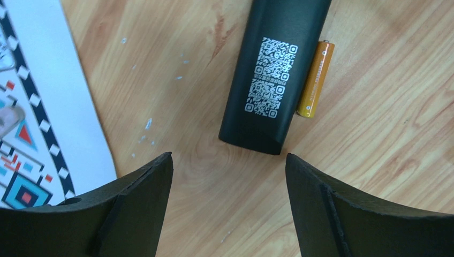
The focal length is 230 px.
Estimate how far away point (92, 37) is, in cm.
14.2
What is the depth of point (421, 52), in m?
0.129
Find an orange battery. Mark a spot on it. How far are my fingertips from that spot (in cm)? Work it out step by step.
Where the fingertips would meet: pixel (228, 157), depth ≈ 14.9 cm
Orange battery: pixel (306, 108), depth ≈ 13.4 cm
Ahead = object depth − fingertip depth = 13.4 − 14.9 = -1.5 cm
Right of the fingertips ≈ 4.5 cm
Down from the fingertips ≈ -3.0 cm
Total distance = √(ahead² + right² + down²) = √((-1.5)² + 4.5² + (-3.0)²) = 5.6 cm
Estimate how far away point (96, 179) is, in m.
0.168
